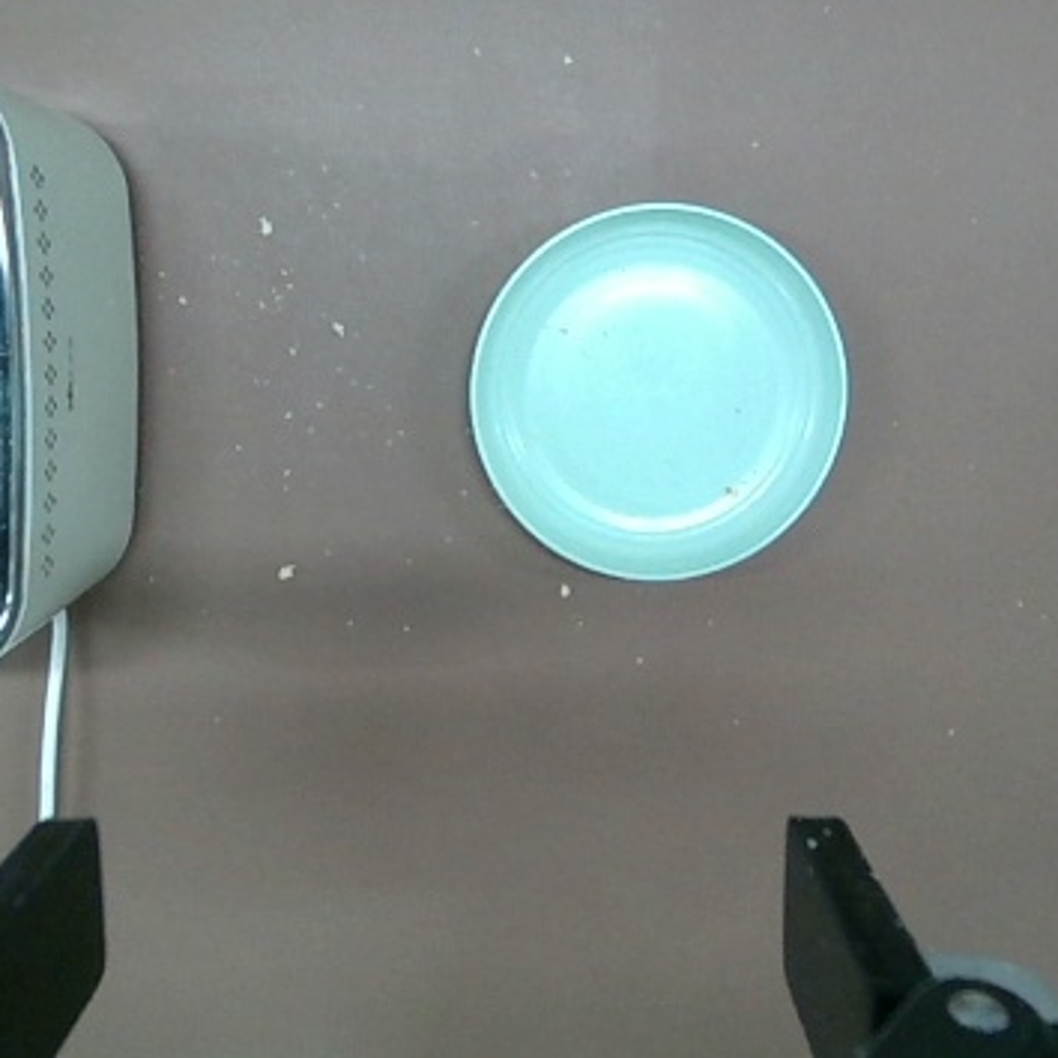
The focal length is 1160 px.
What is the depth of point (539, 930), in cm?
65.4
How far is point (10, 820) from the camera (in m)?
0.632
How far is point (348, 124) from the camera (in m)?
0.611
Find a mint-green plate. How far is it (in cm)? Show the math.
Pixel: (661, 378)
Edge pixels: (470, 391), (847, 391)
Apparent size = 847 - 470 = 377 px
Real size ≈ 20.1 cm
Distance from the camera = focal length × real size / apparent size = 1160 × 20.1 / 377 = 61.8 cm
